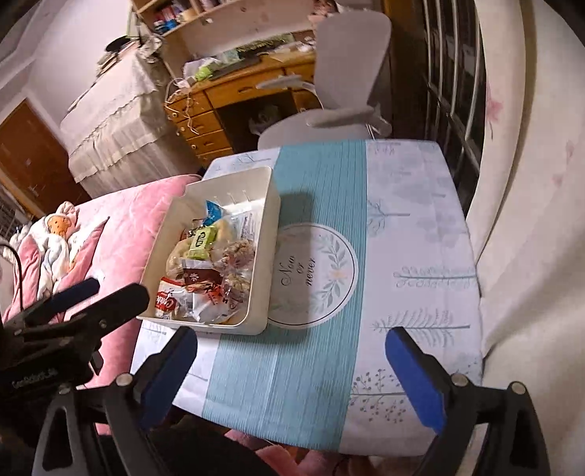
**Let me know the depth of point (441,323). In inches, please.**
12 inches

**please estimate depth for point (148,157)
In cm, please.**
151 centimeters

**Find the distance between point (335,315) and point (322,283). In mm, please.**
59 millimeters

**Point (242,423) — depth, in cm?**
29 centimeters

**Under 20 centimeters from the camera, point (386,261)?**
no

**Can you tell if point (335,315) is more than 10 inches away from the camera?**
yes

